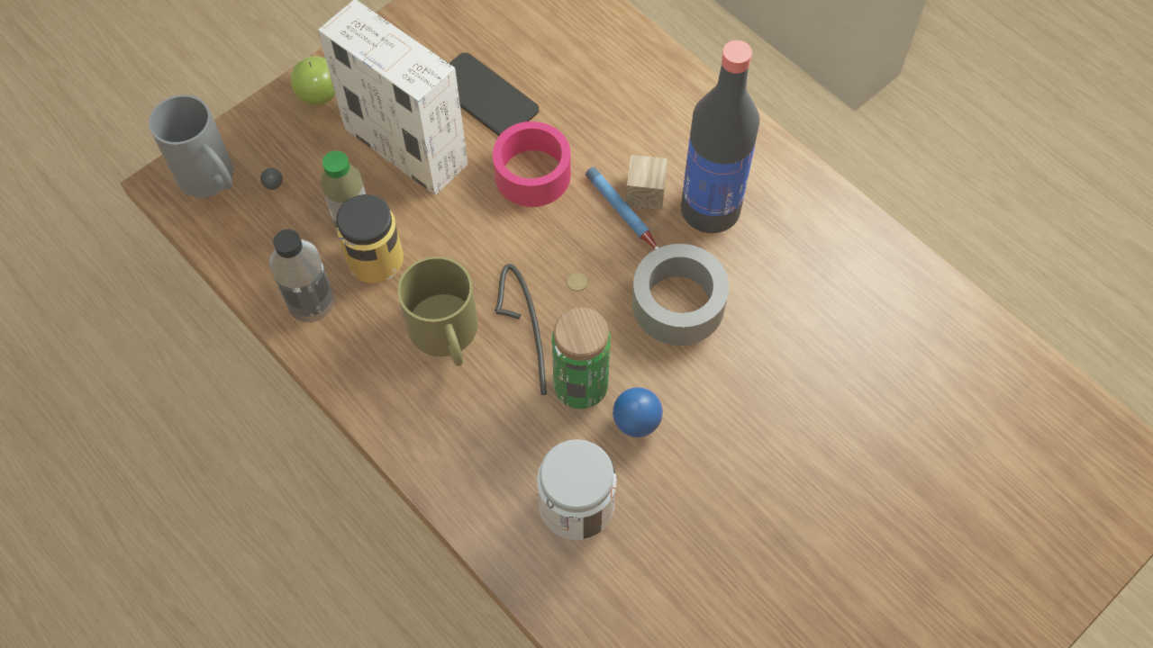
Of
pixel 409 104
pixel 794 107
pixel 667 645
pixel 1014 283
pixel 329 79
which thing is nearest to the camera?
pixel 667 645

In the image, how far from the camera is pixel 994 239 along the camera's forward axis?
2508 mm

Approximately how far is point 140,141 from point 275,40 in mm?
366

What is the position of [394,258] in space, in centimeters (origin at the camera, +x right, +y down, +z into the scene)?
(-21.8, -7.8, 151.1)

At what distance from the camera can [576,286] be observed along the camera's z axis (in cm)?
153.4

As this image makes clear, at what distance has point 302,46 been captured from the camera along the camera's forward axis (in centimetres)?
273.8

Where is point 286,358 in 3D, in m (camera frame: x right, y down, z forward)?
(-0.343, 0.041, 1.492)

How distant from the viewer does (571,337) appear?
134.6 cm

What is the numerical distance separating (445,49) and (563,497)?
702 mm

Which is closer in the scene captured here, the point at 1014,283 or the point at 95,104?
the point at 1014,283

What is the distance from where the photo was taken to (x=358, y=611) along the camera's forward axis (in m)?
2.166

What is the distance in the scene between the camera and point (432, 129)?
1.491m

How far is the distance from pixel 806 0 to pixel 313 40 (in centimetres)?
105.7

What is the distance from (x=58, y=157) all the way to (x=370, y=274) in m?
1.396

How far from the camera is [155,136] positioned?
1.501 meters

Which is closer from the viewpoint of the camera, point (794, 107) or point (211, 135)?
point (211, 135)

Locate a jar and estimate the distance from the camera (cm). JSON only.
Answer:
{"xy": [369, 238], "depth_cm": 145.0}

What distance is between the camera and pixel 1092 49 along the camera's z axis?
272.9 centimetres
